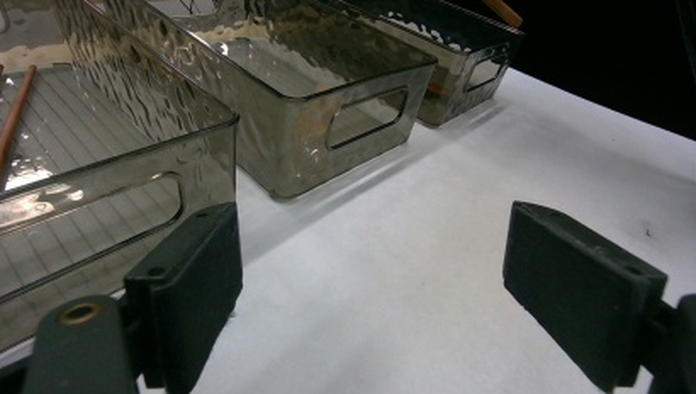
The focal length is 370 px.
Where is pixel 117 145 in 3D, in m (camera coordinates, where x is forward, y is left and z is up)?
(0.255, 0.161, 0.036)

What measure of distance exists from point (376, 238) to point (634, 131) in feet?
1.393

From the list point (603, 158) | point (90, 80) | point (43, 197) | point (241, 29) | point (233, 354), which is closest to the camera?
point (43, 197)

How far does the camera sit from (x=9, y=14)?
0.285 metres

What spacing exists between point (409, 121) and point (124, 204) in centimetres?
21.9

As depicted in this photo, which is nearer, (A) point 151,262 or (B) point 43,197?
(A) point 151,262

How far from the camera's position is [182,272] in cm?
6.7

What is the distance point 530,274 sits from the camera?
0.090 metres

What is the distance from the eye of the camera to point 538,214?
0.089 meters

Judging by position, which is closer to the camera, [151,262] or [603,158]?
[151,262]

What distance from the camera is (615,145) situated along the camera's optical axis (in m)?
0.418

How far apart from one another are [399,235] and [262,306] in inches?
3.98

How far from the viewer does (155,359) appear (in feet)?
0.220

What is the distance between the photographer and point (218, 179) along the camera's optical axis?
183 mm

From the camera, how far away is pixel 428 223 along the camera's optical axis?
0.849ft

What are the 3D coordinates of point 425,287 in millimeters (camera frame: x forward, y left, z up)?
(215, -45, -53)

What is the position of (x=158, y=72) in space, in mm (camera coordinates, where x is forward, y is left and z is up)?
(213, 111, 73)

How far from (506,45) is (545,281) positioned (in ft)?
1.198

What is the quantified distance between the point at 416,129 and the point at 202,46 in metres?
0.204

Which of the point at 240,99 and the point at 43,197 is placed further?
the point at 240,99

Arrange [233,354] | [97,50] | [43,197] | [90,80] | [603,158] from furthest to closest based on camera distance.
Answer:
[603,158] > [90,80] > [97,50] > [233,354] > [43,197]

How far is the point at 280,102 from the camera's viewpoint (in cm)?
19.7

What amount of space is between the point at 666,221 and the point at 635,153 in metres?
0.126
